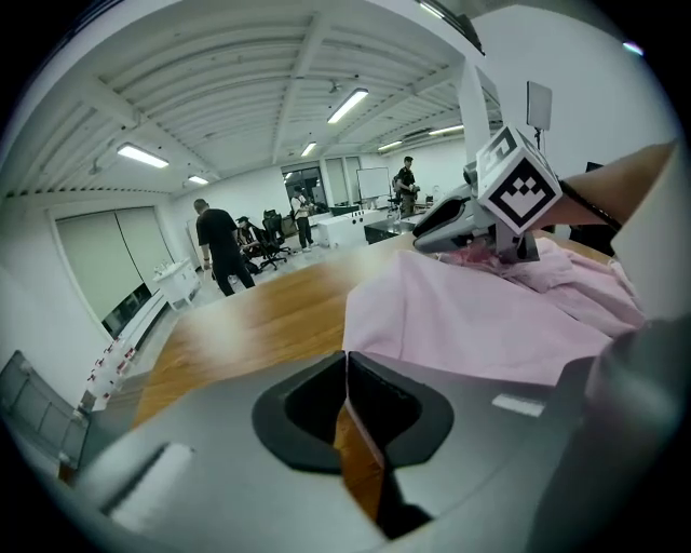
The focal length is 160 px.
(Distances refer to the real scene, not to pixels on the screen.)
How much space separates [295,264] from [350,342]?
330.7 cm

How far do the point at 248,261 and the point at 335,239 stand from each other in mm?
1926

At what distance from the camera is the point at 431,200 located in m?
3.05

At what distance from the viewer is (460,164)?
379.0 centimetres

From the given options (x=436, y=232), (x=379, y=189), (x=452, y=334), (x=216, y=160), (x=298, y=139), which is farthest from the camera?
(x=379, y=189)

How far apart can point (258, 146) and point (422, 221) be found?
16.065 feet

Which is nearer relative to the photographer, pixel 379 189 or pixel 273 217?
pixel 273 217

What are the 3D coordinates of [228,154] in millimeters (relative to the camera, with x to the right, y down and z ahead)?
(-2854, -2950, 3010)

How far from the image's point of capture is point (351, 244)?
148.19 inches

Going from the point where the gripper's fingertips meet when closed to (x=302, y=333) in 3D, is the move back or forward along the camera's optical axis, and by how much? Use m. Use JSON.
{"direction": "forward", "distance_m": 0.089}

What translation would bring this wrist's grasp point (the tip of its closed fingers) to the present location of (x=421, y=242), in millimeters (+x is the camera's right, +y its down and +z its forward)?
(104, -98, 109)

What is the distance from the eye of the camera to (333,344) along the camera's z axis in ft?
0.58

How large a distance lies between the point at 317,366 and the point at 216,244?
220.7 cm

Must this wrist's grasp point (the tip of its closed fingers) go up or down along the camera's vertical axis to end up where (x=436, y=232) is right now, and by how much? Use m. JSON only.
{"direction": "up", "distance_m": 0.108}

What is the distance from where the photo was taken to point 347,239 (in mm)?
3789

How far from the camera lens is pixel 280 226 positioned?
145.11 inches

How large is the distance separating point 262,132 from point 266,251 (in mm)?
2614

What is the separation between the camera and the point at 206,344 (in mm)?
200

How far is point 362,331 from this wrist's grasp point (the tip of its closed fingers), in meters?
0.07

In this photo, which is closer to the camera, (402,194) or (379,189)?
(402,194)

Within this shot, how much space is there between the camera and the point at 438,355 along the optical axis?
0.14m

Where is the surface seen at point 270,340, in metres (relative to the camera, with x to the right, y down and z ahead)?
(-0.095, 0.088, 0.195)

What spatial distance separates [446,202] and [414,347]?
202 millimetres

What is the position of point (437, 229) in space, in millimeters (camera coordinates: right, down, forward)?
(128, -60, 199)

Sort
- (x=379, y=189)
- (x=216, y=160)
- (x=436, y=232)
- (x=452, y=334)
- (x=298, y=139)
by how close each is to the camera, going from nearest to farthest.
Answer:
(x=452, y=334), (x=436, y=232), (x=216, y=160), (x=298, y=139), (x=379, y=189)

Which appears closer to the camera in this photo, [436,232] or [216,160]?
[436,232]

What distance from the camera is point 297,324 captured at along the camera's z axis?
0.21m
